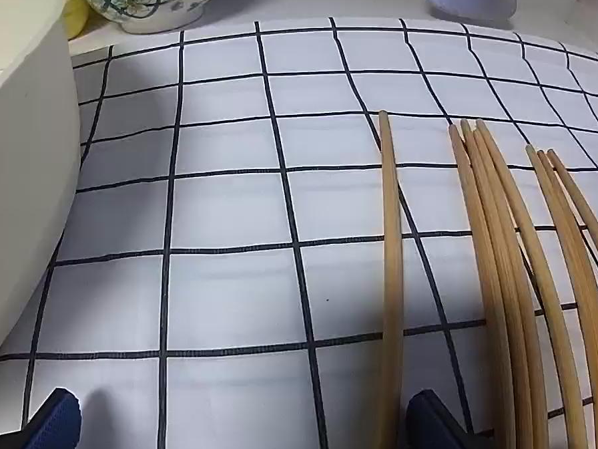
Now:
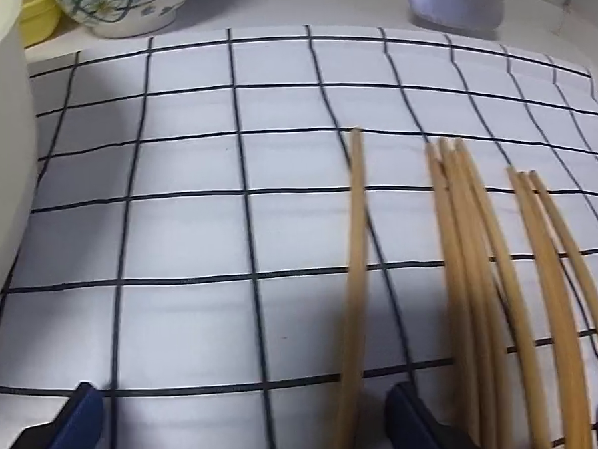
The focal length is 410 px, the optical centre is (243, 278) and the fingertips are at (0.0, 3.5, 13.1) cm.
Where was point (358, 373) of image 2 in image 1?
[399, 332]
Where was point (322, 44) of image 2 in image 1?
[346, 34]
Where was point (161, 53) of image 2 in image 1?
[193, 45]
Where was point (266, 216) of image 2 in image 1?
[303, 191]
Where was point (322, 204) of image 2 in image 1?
[355, 179]
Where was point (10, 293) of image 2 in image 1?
[58, 266]
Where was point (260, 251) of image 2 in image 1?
[300, 222]
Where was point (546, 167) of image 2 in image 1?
[564, 146]
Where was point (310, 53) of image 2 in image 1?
[336, 43]
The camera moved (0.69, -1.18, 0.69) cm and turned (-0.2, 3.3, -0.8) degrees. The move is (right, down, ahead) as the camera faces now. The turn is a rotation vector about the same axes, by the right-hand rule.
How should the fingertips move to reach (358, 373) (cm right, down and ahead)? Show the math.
Match in image 1: (399, 332)
Lens distortion: small
With the camera's turn undone = (399, 332) rotated by (0.2, -3.3, 0.8) degrees = (372, 331)
Shift in y = 331 − 373 = -42 px
Pixels from centre = 331 − 278 = 53 px
Depth = (focal length × move down − pixels from centre × move ahead) ÷ shift = (410 × (-1.18) − 53 × 0.69) ÷ (-42) = (-483.8 − 36.57) ÷ (-42) = -520.37 ÷ (-42) = 12.4 cm
Right of the camera ≈ 3.6 cm
Down from the camera ≈ 3.0 cm
From the fingertips = (right, down, depth) − fingertips = (3.6, 3.0, 12.4) − (0.0, 3.5, 13.1) = (3.6, -0.5, -0.7) cm
Between the fingers? maybe
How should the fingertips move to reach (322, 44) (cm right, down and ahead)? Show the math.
Match in image 1: (346, 34)
Lens distortion: too large to triangulate
Estimated depth ≈ 20.9 cm
Right of the camera ≈ 4.6 cm
Down from the camera ≈ -13.7 cm
From the fingertips = (right, down, depth) − fingertips = (4.6, -13.7, 20.9) − (0.0, 3.5, 13.1) = (4.6, -17.2, 7.8) cm
Between the fingers? no
